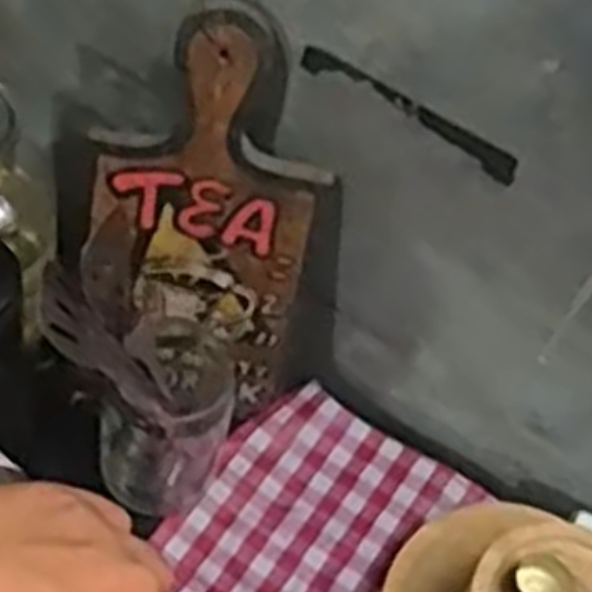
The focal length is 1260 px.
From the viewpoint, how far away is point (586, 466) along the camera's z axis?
78.2 centimetres

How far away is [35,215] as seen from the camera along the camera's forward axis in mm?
774

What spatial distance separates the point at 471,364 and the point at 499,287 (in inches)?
3.00

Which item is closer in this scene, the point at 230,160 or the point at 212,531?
the point at 230,160

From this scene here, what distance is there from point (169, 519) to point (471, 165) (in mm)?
297

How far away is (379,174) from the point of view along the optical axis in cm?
70.7

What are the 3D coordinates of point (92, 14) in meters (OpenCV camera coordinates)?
(-0.121, -0.168, 0.745)

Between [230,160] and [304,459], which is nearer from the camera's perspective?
[230,160]

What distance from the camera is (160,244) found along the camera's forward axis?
2.447ft

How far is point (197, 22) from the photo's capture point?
2.138 feet

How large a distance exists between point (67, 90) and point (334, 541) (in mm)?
340

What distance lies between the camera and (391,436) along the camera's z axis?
2.764ft

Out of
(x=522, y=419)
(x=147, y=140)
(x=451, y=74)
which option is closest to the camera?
(x=451, y=74)

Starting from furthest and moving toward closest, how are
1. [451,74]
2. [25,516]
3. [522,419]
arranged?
[522,419], [451,74], [25,516]

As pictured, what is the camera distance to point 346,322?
2.698 ft

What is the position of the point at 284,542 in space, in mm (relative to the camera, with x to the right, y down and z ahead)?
(-8, 156, 799)

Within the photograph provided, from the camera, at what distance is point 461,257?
717mm

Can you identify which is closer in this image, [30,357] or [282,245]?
[282,245]

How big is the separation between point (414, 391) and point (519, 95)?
0.883ft

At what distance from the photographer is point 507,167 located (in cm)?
64.1

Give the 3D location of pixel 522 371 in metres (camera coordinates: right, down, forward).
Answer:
(0.132, 0.044, 0.750)

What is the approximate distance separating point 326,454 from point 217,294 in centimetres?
14.3

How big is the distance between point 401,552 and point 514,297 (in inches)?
6.73
